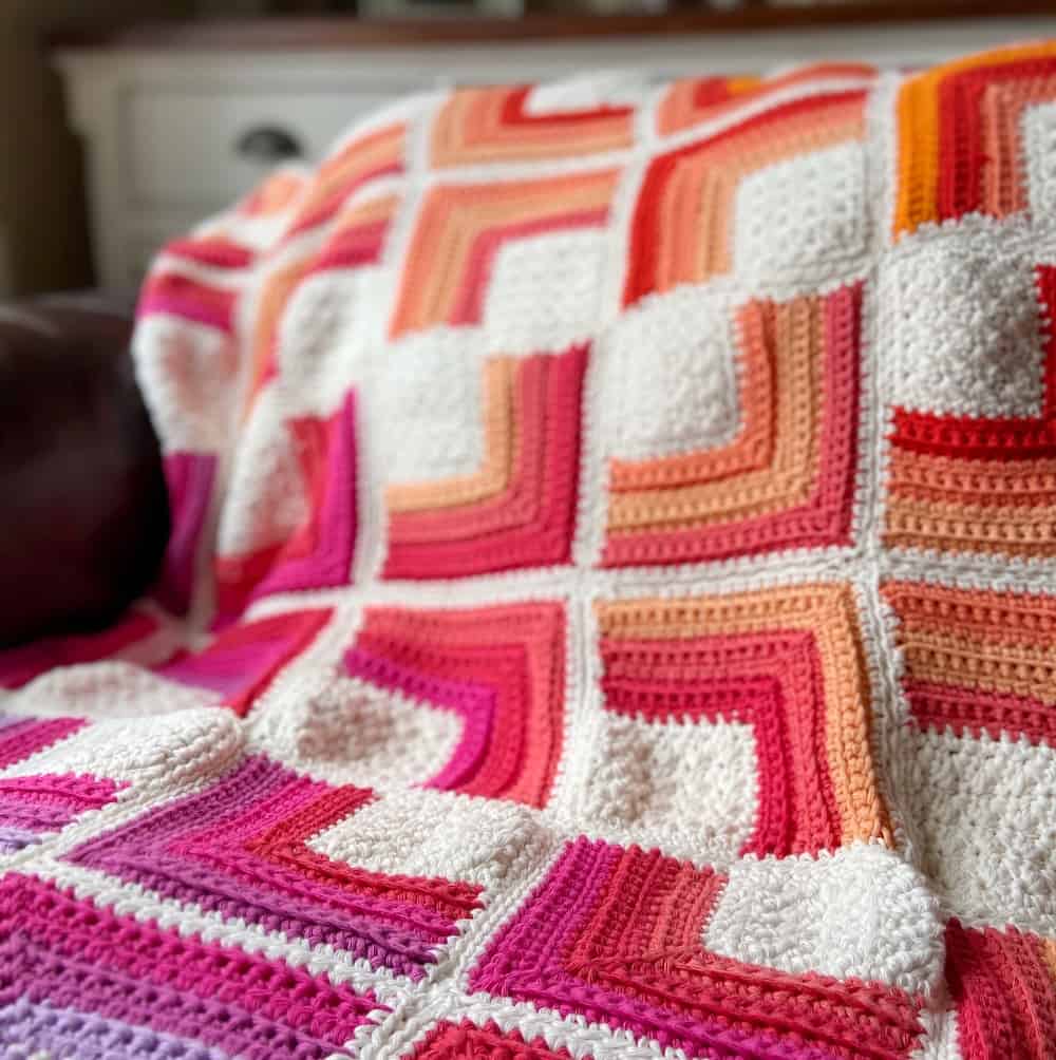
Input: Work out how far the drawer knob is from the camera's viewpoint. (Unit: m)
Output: 2.32
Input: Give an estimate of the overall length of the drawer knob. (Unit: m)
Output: 0.09
